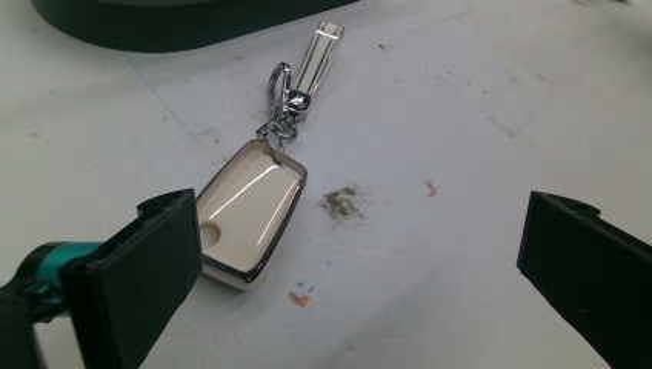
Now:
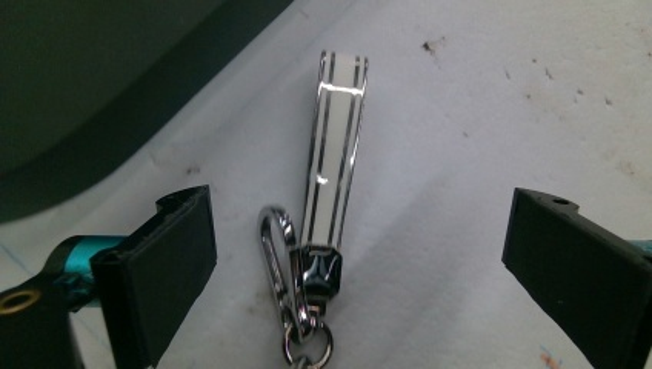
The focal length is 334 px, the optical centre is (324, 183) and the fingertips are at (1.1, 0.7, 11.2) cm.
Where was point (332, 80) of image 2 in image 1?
[322, 31]
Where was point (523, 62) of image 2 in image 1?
[436, 64]
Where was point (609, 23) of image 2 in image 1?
[489, 63]
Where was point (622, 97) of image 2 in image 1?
[492, 91]
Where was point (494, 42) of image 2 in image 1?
[420, 53]
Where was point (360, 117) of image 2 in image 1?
[334, 47]
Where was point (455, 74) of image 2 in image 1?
[395, 60]
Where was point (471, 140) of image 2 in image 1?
[399, 85]
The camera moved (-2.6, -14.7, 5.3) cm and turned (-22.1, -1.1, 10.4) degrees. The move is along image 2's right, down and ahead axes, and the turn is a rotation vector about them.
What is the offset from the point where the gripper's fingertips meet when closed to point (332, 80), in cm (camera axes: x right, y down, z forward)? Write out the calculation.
In image 1: (322, 31)
Lens distortion: small
Corrected for the turn = (322, 31) rotated by (22.1, 1.1, -10.4) degrees = (278, -165)
Parallax in y = -165 - 80 = -245 px
Pixels from centre = -165 - 183 = -348 px
Depth = (focal length * move down - pixels from centre * move ahead) / parallax = (334 * (-14.7) - (-348) * 5.3) / (-245) = (-4909.8 - (-1844.4)) / (-245) = -3065.4 / (-245) = 12.5 cm
Right of the camera = (x - centre x) * depth / focal length = (332 - 324) * 12.5 / 334 = 0.3 cm
Down from the camera = (y - centre y) * depth / focal length = (80 - 183) * 12.5 / 334 = -3.9 cm
Offset = (right, down, depth) - fingertips = (0.3, -3.9, 12.5) - (1.1, 0.7, 11.2) = (-0.8, -4.6, 1.3) cm
Between the fingers? no
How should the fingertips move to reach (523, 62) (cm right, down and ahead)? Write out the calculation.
In image 1: (436, 64)
Lens distortion: small
Corrected for the turn = (436, 64) rotated by (22.1, 1.1, -10.4) degrees = (432, -143)
Parallax in y = -143 - 62 = -205 px
Pixels from centre = -143 - 183 = -326 px
Depth = (focal length * move down - pixels from centre * move ahead) / parallax = (334 * (-14.7) - (-326) * 5.3) / (-205) = (-4909.8 - (-1727.8)) / (-205) = -3182 / (-205) = 15.5 cm
Right of the camera = (x - centre x) * depth / focal length = (523 - 324) * 15.5 / 334 = 9.2 cm
Down from the camera = (y - centre y) * depth / focal length = (62 - 183) * 15.5 / 334 = -5.6 cm
Offset = (right, down, depth) - fingertips = (9.2, -5.6, 15.5) - (1.1, 0.7, 11.2) = (8.1, -6.3, 4.3) cm
Between the fingers? no
